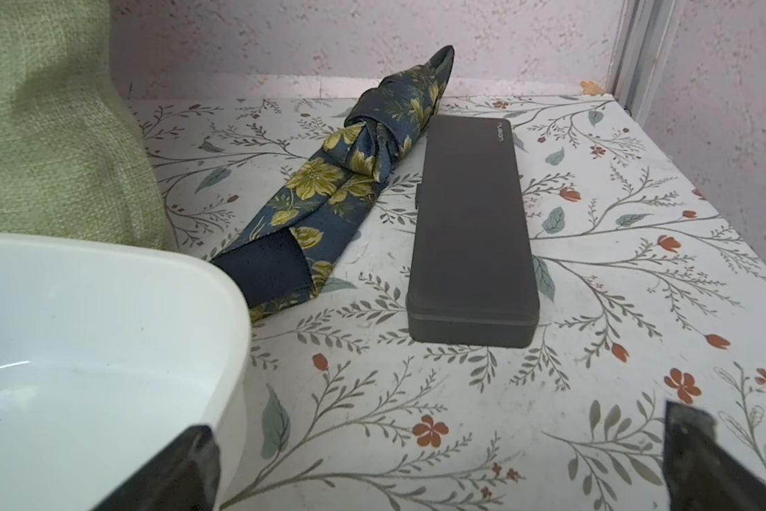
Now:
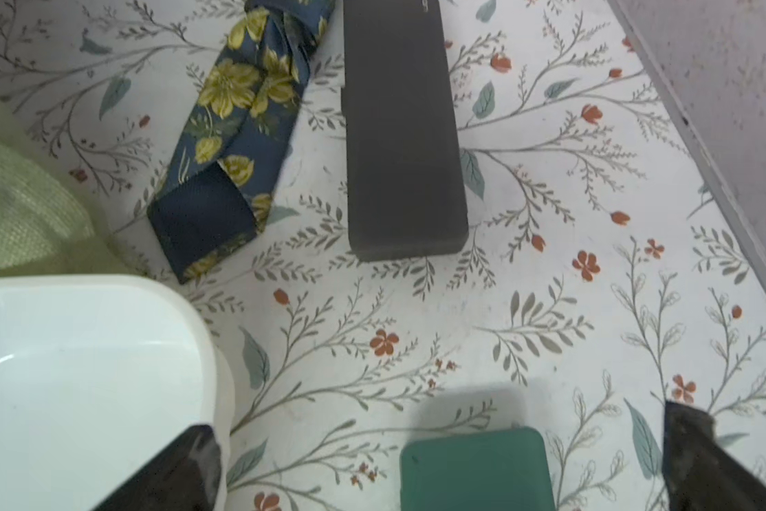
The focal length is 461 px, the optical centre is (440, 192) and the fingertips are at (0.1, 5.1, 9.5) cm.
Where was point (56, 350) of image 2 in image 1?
[71, 364]
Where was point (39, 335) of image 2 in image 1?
[65, 337]
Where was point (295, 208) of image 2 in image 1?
[353, 282]
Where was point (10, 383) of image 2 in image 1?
[7, 392]
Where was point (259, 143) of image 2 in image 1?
[332, 221]
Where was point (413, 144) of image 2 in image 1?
[485, 232]
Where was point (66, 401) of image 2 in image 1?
[55, 421]
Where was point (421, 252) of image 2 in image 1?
[484, 333]
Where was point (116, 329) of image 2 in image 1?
[148, 342]
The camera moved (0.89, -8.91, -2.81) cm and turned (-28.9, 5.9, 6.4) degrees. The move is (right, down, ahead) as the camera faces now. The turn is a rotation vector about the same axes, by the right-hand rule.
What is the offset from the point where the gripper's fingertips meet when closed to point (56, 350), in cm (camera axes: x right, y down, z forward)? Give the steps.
Match in image 1: (71, 364)
Lens distortion: small
Without the rotation = (71, 364) rotated by (28.9, -5.9, -6.4) degrees = (29, 171)
Parallax in y = 171 - 350 = -179 px
Pixels from centre = 171 - 192 = -21 px
Depth = (focal length * move down - pixels from centre * move ahead) / parallax = (461 * (-8.91) - (-21) * (-2.81)) / (-179) = (-4107.51 - 59.01) / (-179) = -4166.52 / (-179) = 23.3 cm
Right of the camera ≈ -19.5 cm
Down from the camera ≈ 7.5 cm
From the fingertips = (right, down, depth) - fingertips = (-19.5, 7.5, 23.3) - (0.1, 5.1, 9.5) = (-19.6, 2.4, 13.8) cm
Would the fingertips close on that exact spot? no
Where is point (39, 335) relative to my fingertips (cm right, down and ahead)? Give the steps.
Match in image 1: (65, 337)
Lens distortion: small
Without the rotation = (65, 337) rotated by (28.9, -5.9, -6.4) degrees = (8, 147)
Parallax in y = 147 - 335 = -188 px
Pixels from centre = 147 - 192 = -45 px
Depth = (focal length * move down - pixels from centre * move ahead) / parallax = (461 * (-8.91) - (-45) * (-2.81)) / (-188) = (-4107.51 - 126.45) / (-188) = -4233.96 / (-188) = 22.5 cm
Right of the camera ≈ -19.6 cm
Down from the camera ≈ 6.6 cm
From the fingertips = (right, down, depth) - fingertips = (-19.6, 6.6, 22.5) - (0.1, 5.1, 9.5) = (-19.7, 1.5, 13.0) cm
Would the fingertips close on that exact spot? no
